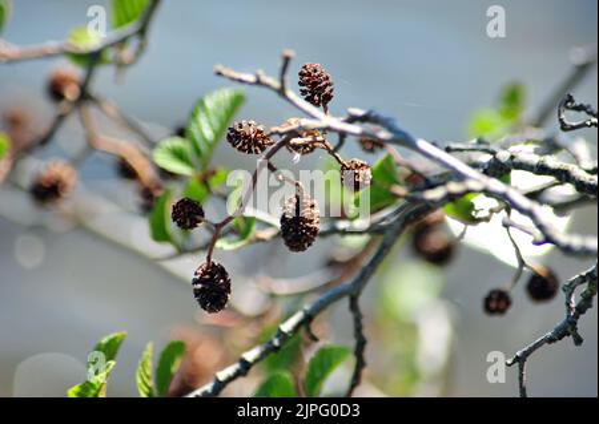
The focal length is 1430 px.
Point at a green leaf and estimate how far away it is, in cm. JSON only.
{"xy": [212, 121], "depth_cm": 46.6}
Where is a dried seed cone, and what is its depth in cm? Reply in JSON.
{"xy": [300, 222], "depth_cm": 39.0}
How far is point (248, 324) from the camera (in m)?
0.610
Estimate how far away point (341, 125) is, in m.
0.357
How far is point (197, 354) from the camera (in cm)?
60.5
